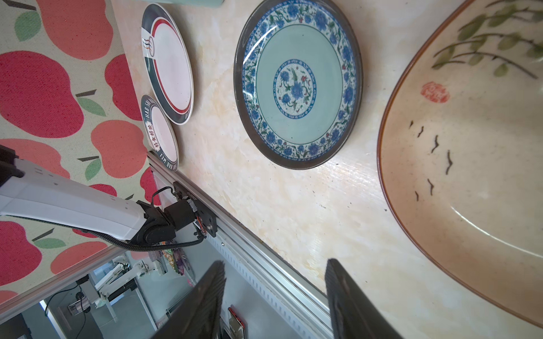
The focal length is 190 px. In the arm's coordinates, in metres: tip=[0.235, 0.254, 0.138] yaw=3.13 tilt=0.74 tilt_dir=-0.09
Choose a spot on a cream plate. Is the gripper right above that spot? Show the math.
Cream plate: pixel (470, 161)
Spot straight below the gripper: (360, 175)
Gap right in the picture ~ 0.066 m
Gap up in the picture ~ 0.035 m
Picture right, in the arm's axes = (cos(yaw), sin(yaw)) = (cos(3.13), sin(3.13)) = (-1.000, 0.012)
Picture up, in the arm's axes = (-sin(yaw), cos(yaw)) = (-0.012, -1.000)
Move = gap right * picture right + gap up * picture up = 0.066 * (-1.000, 0.012) + 0.035 * (-0.012, -1.000) = (-0.066, -0.034) m
New position = tip + move = (0.235, 0.254) + (-0.066, -0.034) = (0.169, 0.220) m
Length of the move = sqrt((-0.066)**2 + (-0.034)**2) = 0.074 m
Lined up (within 0.02 m)? 0.074 >= 0.02, so no
